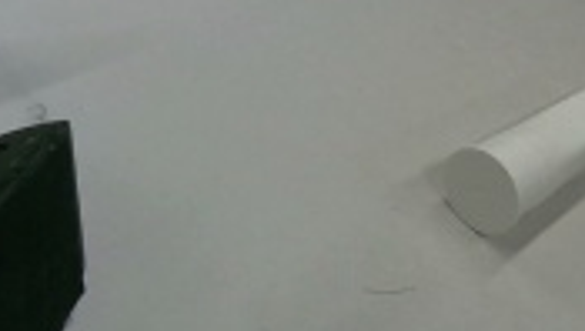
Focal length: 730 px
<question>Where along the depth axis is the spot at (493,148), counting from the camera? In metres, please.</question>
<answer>The spot at (493,148) sits about 0.205 m away.</answer>
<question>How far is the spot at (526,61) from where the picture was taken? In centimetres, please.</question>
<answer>Roughly 28.3 cm from the viewpoint.</answer>
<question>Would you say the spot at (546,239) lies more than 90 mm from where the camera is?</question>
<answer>Yep.</answer>
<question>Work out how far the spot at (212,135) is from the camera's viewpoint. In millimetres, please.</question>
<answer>Maybe 224 mm.</answer>
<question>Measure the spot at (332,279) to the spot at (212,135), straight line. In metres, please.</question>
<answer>approx 0.060 m</answer>
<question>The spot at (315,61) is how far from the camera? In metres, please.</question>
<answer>I'd estimate 0.259 m.</answer>
